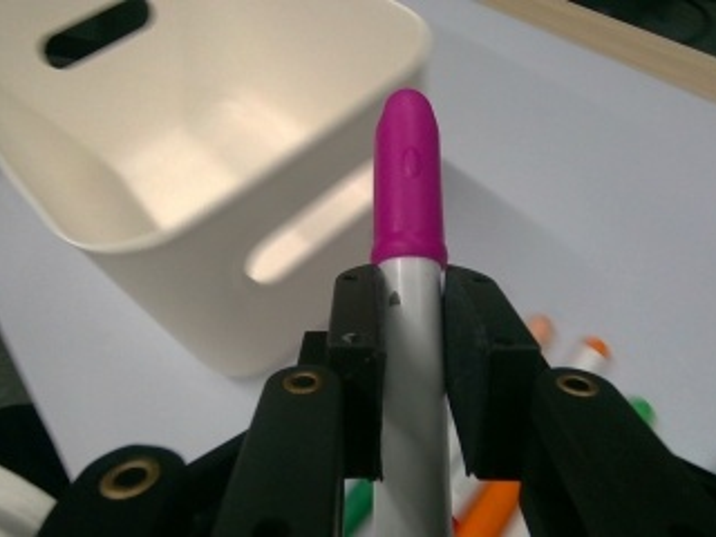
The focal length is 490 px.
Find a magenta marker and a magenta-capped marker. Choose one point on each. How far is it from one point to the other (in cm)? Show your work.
Magenta marker: pixel (410, 253), depth: about 10.5 cm
Magenta-capped marker: pixel (406, 200), depth: about 11.5 cm
Difference in the image plane: about 1.3 cm
Depth difference = 11.5 - 10.5 = 1.0 cm
Straight-line distance = sqrt(difference in the image plane^2 + depth difference^2) = sqrt(1.3^2 + 1.0^2) = 1.6 cm
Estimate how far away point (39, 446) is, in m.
0.38
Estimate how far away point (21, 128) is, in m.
0.32
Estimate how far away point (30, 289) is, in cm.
34.8
